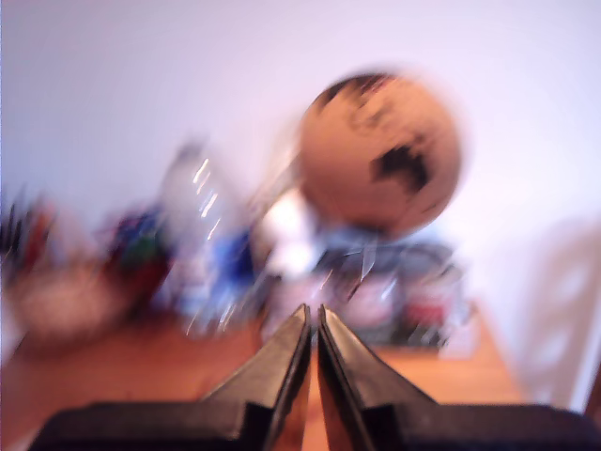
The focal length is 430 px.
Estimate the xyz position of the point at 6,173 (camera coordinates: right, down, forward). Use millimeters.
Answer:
(-631, -110, 902)

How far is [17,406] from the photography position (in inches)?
24.27

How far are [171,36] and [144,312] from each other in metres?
0.518

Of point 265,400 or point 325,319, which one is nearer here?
point 265,400

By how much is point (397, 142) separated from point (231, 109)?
0.337 m

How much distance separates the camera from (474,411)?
2.23 inches

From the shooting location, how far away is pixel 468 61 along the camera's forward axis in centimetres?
66.7

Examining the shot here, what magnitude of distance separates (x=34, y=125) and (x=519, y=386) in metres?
0.960

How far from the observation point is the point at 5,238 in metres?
0.887

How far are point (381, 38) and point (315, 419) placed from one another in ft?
1.867

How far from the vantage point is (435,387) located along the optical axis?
0.556 metres

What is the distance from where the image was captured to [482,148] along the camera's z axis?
69.4 centimetres

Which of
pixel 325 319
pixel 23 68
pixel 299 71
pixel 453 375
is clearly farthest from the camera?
pixel 23 68

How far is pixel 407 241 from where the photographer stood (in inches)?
29.58

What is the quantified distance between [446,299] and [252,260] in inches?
13.80

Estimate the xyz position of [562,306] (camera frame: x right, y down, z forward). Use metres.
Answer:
(0.438, 0.140, 0.736)

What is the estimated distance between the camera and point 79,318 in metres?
0.782

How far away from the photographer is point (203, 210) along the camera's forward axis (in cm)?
71.5

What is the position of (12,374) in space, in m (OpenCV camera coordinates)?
(-0.486, 0.247, 0.708)

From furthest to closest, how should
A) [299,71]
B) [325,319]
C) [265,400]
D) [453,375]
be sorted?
1. [299,71]
2. [453,375]
3. [325,319]
4. [265,400]

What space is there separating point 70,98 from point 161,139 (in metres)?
0.199

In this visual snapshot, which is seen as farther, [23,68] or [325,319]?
[23,68]
